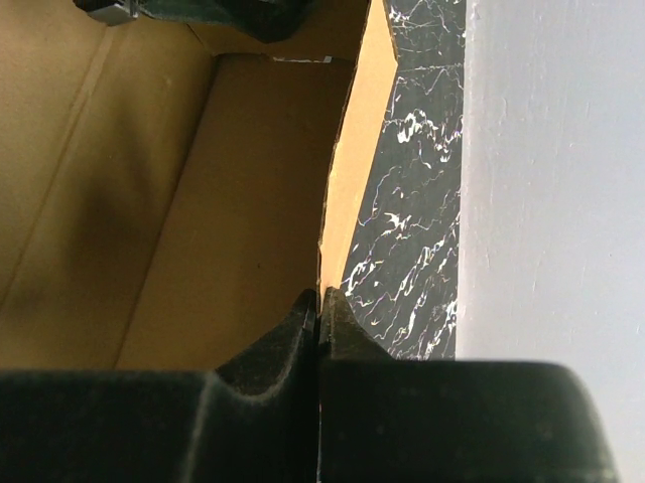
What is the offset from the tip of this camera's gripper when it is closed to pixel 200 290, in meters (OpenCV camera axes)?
(-0.050, 0.001, 0.037)

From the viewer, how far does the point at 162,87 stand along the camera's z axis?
18.6 centimetres

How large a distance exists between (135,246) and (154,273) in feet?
0.049

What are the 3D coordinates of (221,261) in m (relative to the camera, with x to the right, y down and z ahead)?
(-0.043, 0.008, 0.186)

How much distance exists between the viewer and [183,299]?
187mm

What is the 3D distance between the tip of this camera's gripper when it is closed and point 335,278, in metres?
0.009

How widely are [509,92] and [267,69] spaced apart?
437 mm

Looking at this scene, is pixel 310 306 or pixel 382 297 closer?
pixel 310 306

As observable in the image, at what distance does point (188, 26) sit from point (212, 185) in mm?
69

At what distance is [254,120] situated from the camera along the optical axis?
0.197 meters

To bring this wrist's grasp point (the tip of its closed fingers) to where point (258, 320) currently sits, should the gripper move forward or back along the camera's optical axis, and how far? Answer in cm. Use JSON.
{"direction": "forward", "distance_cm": 2.6}

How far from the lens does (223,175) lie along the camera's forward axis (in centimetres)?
19.5

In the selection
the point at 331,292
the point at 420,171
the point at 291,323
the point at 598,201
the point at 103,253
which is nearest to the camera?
the point at 291,323

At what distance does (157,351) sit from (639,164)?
1.811 feet

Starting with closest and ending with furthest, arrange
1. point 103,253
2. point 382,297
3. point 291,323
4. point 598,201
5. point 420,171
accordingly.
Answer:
point 291,323 < point 103,253 < point 382,297 < point 420,171 < point 598,201

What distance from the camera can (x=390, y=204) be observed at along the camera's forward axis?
0.404 metres

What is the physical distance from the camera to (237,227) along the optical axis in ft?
0.615

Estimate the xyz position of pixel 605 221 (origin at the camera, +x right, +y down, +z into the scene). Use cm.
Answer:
(35.6, -2.5, 53.1)

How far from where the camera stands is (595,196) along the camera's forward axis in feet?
1.729

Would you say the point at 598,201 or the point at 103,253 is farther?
the point at 598,201

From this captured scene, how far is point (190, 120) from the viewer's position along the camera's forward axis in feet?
0.661

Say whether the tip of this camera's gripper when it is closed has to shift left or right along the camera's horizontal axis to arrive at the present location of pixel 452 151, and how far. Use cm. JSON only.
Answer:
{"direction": "right", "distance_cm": 16.0}

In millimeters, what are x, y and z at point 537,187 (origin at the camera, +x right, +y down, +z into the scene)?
(281, -71, 558)

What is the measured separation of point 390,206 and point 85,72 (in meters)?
0.288

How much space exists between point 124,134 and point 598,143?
0.530m

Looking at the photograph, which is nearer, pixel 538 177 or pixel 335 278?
pixel 335 278

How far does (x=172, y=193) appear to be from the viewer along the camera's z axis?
0.199 m
